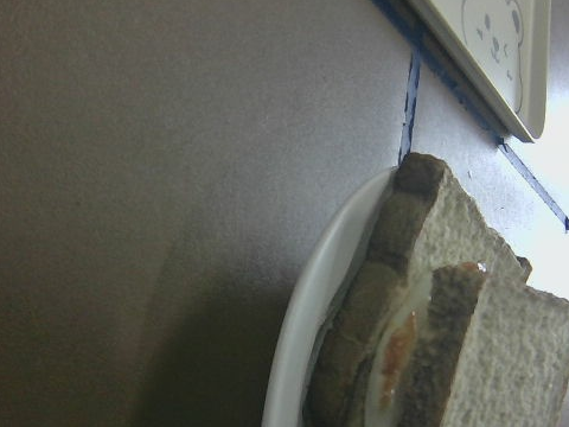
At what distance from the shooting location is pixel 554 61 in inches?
19.53

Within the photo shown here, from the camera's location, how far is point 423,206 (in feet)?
0.585

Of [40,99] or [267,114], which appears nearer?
[40,99]

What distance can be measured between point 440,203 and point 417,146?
105mm

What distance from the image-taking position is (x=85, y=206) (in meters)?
0.139

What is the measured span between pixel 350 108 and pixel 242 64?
64mm

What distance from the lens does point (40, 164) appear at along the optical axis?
13.2cm

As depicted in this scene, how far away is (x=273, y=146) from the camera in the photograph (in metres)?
0.195

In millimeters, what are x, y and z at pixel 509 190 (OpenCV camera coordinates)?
(157, -16, 385)

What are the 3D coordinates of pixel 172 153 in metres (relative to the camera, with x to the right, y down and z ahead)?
(-0.032, -0.017, 0.161)

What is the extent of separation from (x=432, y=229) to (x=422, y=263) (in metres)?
0.012

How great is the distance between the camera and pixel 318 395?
0.170m

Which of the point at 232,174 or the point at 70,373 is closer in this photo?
the point at 70,373

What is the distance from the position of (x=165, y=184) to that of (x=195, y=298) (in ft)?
0.114

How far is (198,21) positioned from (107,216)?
0.069m

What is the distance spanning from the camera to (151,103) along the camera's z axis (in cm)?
15.7

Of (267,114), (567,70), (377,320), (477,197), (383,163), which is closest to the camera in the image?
(377,320)

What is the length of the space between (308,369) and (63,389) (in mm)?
74

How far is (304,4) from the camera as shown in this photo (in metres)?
0.215

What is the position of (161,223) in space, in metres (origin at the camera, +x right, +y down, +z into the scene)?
(-0.035, 0.003, 0.156)

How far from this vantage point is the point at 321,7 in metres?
0.223

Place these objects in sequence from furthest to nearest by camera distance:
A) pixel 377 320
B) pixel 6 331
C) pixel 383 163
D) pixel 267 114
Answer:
pixel 383 163 > pixel 267 114 > pixel 377 320 > pixel 6 331

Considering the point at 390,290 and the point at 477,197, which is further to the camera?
the point at 477,197
